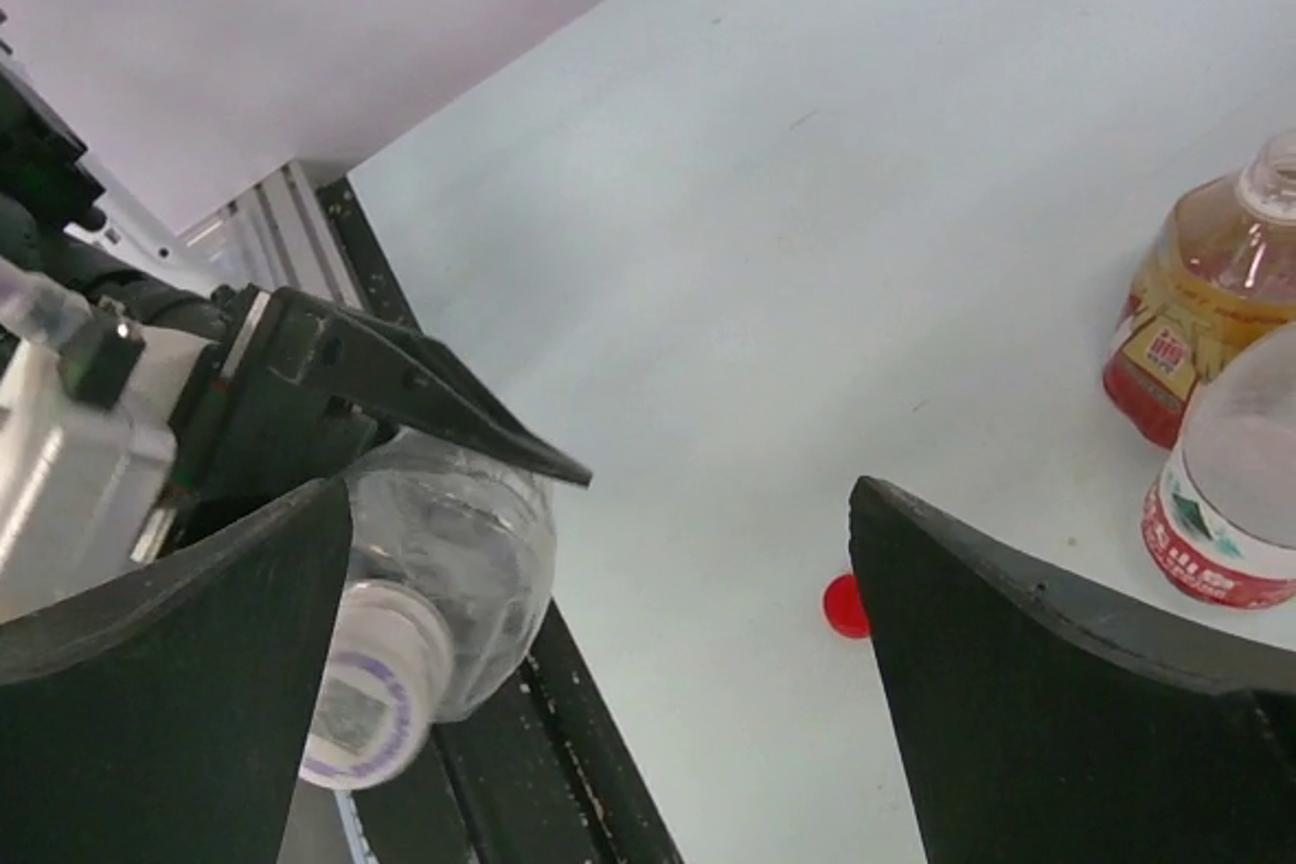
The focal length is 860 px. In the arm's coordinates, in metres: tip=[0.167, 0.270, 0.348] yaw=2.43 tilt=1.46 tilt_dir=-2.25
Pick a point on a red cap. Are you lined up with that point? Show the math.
Red cap: pixel (840, 615)
Going straight down, the gripper lands at: (823, 780)
Offset right in the picture: about 0.020 m
Offset up in the picture: about 0.076 m
Picture right, in the arm's axes = (cos(yaw), sin(yaw)) = (cos(2.43), sin(2.43)) = (-0.757, 0.653)
Picture up, in the arm's axes = (-sin(yaw), cos(yaw)) = (-0.653, -0.757)
Move = offset right * picture right + offset up * picture up = 0.020 * (-0.757, 0.653) + 0.076 * (-0.653, -0.757) = (-0.065, -0.044) m
Target = tip + move = (0.167, 0.270) + (-0.065, -0.044) = (0.102, 0.226) m
Distance to move = sqrt((-0.065)^2 + (-0.044)^2) = 0.078 m
Lined up (within 0.02 m)? 0.078 >= 0.02, so no
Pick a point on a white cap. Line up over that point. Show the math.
White cap: pixel (387, 674)
Going straight down, the gripper lands at: (823, 780)
Offset right in the picture: about -0.044 m
Offset up in the picture: about -0.024 m (measured parallel to the ground, though from here the point appears above the landing spot)
Picture right, in the arm's axes = (cos(yaw), sin(yaw)) = (cos(2.43), sin(2.43)) = (-0.757, 0.653)
Picture up, in the arm's axes = (-sin(yaw), cos(yaw)) = (-0.653, -0.757)
Move = offset right * picture right + offset up * picture up = -0.044 * (-0.757, 0.653) + (-0.024) * (-0.653, -0.757) = (0.049, -0.011) m
Target = tip + move = (0.167, 0.270) + (0.049, -0.011) = (0.216, 0.259) m
Distance to move = sqrt(0.049^2 + (-0.011)^2) = 0.050 m
Lined up to begin with (within 0.02 m)? 0.050 >= 0.02, so no
